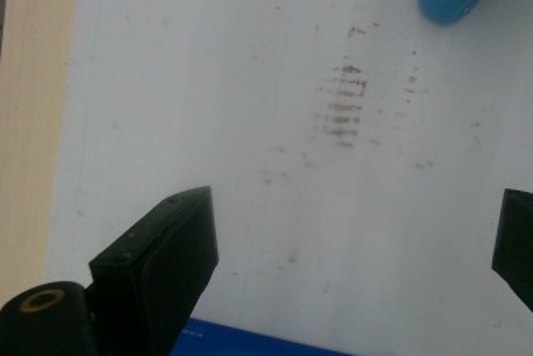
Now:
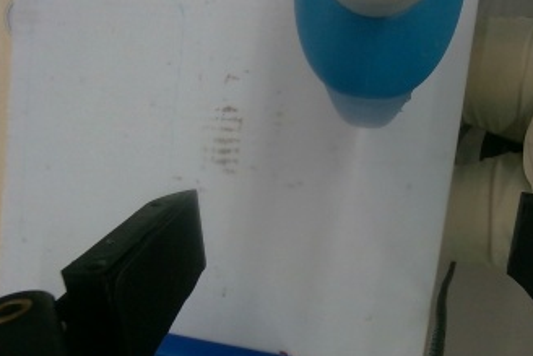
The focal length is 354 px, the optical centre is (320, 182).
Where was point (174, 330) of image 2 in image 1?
[257, 329]
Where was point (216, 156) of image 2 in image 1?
[330, 126]
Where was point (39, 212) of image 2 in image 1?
[102, 182]
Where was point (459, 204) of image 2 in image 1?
out of view
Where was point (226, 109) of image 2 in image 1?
[347, 69]
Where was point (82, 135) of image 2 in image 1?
[161, 91]
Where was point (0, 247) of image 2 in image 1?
[51, 222]
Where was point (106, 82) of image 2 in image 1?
[196, 26]
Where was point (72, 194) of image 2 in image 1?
[144, 162]
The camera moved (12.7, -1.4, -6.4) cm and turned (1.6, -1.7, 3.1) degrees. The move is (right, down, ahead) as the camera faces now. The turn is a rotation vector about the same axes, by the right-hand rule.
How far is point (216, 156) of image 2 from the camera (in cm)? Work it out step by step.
Match in image 1: (330, 126)
Lens distortion: small
Without the rotation = (330, 126) rotated by (-1.6, 1.7, -3.1) degrees = (338, 135)
Shift in x = 338 − 216 = 122 px
Pixels from centre = 338 − 320 = 18 px
Depth = (focal length × move right − pixels from centre × move ahead) / shift = (354 × 12.7 − 18 × (-6.4)) / 122 = (4495.8 − (-115.2)) / 122 = 4611 / 122 = 37.8 cm
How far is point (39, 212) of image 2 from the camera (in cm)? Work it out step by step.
Match in image 1: (102, 182)
Lens distortion: small
Without the rotation = (102, 182) rotated by (-1.6, 1.7, -3.1) degrees = (117, 203)
Shift in x = 117 − 39 = 78 px
Pixels from centre = 117 − 320 = -203 px
Depth = (focal length × move right − pixels from centre × move ahead) / shift = (354 × 12.7 − (-203) × (-6.4)) / 78 = (4495.8 − 1299.2) / 78 = 3196.6 / 78 = 41.0 cm
